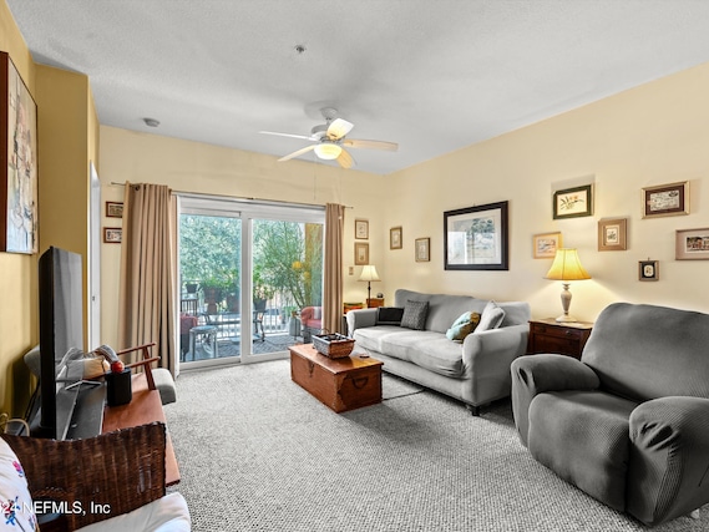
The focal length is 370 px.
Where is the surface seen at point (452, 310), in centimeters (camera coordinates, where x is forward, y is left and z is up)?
(414, -112, -51)

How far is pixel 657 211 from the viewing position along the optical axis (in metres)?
2.75

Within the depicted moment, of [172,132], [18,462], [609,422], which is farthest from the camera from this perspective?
[172,132]

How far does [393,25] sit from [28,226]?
2569 millimetres

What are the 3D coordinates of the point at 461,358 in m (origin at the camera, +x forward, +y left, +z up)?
(3.05, -0.90, -0.77)

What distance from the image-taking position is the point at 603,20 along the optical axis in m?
2.09

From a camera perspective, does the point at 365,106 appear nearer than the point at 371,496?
No

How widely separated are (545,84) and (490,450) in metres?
2.76

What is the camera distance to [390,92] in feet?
9.97

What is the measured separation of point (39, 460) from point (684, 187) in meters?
3.83

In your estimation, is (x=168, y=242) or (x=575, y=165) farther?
(x=168, y=242)

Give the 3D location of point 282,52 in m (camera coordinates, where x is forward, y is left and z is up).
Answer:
(2.50, 0.48, 1.42)

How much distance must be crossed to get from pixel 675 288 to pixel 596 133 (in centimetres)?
145

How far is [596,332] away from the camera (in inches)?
97.5

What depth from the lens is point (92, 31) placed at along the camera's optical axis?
2.35m

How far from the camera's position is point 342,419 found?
2961 millimetres

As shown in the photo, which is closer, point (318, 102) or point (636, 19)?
point (636, 19)

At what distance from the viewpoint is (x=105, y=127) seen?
13.0ft

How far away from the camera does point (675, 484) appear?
5.03 ft

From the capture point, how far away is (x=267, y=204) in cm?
489

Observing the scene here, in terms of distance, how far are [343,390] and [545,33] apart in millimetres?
2894

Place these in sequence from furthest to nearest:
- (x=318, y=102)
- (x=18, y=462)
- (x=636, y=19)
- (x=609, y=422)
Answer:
(x=318, y=102), (x=636, y=19), (x=609, y=422), (x=18, y=462)

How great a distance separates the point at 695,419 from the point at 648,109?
2.43 m
